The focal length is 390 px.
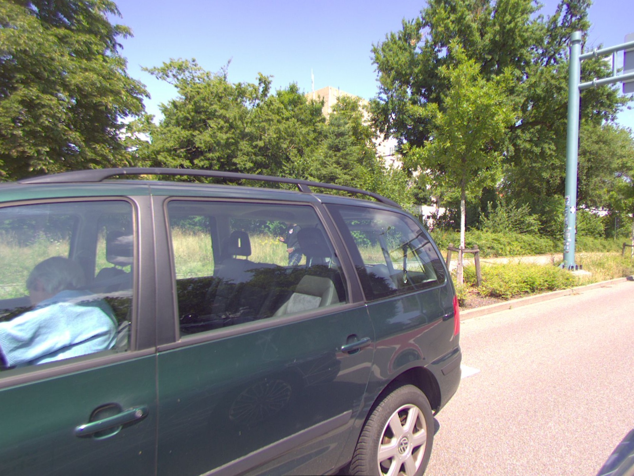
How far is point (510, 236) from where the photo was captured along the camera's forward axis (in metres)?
22.4

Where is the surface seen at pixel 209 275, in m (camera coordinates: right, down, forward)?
(-0.86, 0.29, 3.19)

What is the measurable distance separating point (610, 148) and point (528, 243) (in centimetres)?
1675

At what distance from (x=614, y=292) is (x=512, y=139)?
605 inches

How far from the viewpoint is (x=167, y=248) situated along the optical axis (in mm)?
1572

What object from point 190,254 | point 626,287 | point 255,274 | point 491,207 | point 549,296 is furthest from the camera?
point 491,207

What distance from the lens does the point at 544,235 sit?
2503 centimetres

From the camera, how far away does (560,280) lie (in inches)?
404

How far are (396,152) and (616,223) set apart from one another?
3666 centimetres

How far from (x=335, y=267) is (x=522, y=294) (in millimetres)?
7308

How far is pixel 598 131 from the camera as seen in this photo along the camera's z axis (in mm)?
32526

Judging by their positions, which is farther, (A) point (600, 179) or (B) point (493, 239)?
(A) point (600, 179)

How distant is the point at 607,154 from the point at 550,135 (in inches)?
462

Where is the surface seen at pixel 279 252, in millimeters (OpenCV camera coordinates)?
(-220, 81, 2298)

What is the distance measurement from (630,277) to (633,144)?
32267mm

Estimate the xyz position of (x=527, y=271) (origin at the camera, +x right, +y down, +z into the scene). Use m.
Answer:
(5.20, 0.80, 9.58)

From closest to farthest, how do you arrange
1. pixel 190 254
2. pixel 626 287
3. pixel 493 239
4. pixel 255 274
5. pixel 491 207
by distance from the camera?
pixel 190 254 → pixel 255 274 → pixel 626 287 → pixel 493 239 → pixel 491 207

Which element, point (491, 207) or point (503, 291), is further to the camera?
point (491, 207)

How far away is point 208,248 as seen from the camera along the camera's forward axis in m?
1.66

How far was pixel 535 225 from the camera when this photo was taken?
2354cm

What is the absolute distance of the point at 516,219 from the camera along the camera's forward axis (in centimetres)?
2378

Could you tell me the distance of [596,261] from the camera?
544 inches

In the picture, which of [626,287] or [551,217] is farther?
[551,217]
